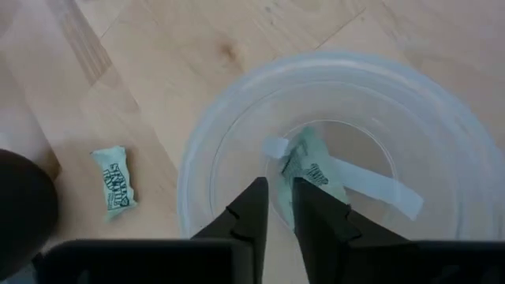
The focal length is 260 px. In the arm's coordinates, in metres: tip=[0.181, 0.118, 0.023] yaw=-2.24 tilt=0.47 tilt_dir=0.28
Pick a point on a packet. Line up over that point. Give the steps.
Packet: at (311, 165)
Going straight down, the gripper lands at: (291, 176)
Error right in the picture ≈ 0.011 m
Error up in the picture ≈ 0.007 m
Picture right, in the arm's axes = (cos(yaw), sin(yaw)) = (cos(-2.24), sin(-2.24)) = (-0.620, -0.784)
Picture up, in the arm's axes = (-sin(yaw), cos(yaw)) = (0.784, -0.620)
Move = error right × picture right + error up × picture up = 0.011 × (-0.620, -0.784) + 0.007 × (0.784, -0.620) = (-0.001, -0.013) m
Target = tip + move = (0.181, 0.118) + (-0.001, -0.013) = (0.180, 0.105) m
Length of the move = √((-0.001)² + (-0.013)²) = 0.013 m
Already lined up (within 0.02 m)? 0.013 < 0.02, so yes
